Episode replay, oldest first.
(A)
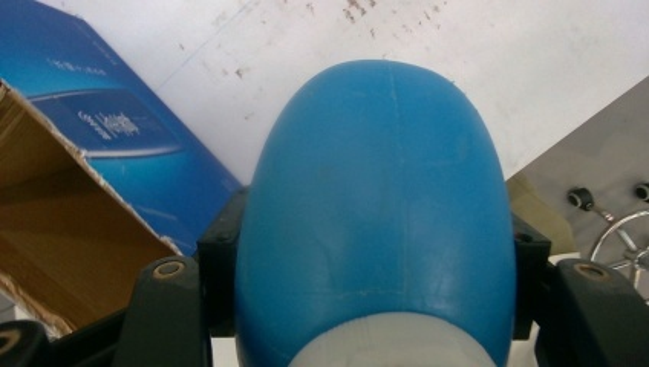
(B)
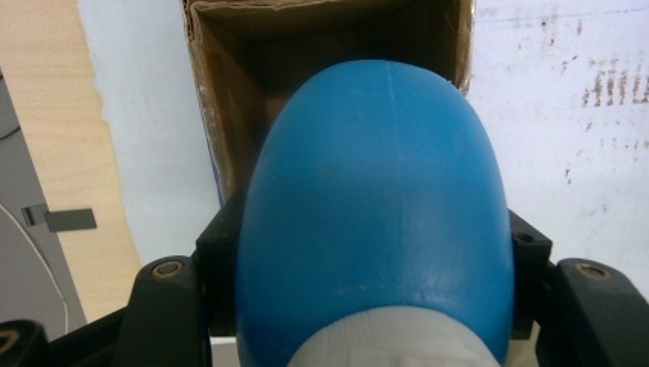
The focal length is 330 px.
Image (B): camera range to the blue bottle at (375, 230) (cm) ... 6.4
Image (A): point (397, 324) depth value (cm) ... 5.5
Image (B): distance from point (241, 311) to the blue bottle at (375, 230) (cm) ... 3.3
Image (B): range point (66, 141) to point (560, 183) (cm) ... 47.0
